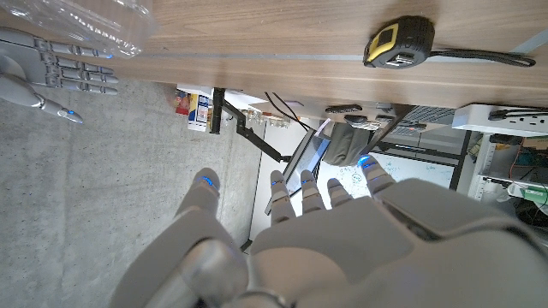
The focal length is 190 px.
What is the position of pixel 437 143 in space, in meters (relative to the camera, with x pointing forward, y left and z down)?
(1.789, -1.529, -0.175)

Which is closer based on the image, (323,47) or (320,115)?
(323,47)

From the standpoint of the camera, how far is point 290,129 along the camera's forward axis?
248.3 centimetres

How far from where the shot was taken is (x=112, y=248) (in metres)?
1.033

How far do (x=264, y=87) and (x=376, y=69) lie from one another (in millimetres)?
354

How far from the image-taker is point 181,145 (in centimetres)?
133.6

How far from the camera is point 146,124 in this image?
1091mm

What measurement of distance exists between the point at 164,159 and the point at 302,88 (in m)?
1.067

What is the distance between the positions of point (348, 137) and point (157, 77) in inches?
52.05

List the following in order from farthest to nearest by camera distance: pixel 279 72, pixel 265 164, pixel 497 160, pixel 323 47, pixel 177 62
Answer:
pixel 265 164 → pixel 497 160 → pixel 177 62 → pixel 279 72 → pixel 323 47

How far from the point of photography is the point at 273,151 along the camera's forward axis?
105.7 centimetres

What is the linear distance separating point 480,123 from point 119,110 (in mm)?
1356

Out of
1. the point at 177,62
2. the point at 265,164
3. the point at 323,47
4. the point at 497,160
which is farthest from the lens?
the point at 265,164

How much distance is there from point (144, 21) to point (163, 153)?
115.5 cm

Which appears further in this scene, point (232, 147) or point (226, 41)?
point (232, 147)

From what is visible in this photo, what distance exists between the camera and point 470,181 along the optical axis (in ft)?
5.915

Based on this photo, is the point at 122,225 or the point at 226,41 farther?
the point at 122,225

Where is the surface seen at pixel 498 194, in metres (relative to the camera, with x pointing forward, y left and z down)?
(1.578, -1.861, 0.238)

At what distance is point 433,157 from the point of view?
1.818 meters

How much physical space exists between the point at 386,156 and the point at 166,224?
2048 millimetres

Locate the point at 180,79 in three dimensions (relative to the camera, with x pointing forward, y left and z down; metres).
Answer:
(0.716, 0.357, -0.293)

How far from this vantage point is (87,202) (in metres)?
0.894

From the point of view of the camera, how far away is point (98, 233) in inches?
37.51
